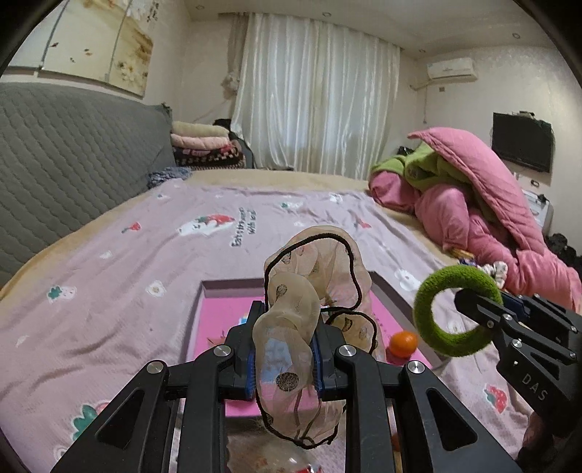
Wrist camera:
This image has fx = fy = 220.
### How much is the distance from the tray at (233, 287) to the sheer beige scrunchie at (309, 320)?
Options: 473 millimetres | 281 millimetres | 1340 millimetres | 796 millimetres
281 millimetres

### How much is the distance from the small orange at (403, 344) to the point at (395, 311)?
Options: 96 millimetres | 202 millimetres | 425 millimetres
96 millimetres

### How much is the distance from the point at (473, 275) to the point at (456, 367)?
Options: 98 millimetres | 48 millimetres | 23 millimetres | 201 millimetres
201 millimetres

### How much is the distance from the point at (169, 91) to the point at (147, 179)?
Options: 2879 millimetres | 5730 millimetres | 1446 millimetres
1446 millimetres

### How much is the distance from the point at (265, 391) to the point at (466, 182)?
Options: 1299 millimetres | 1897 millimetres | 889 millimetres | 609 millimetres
889 millimetres

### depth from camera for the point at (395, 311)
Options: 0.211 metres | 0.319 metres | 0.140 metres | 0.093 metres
0.319 metres

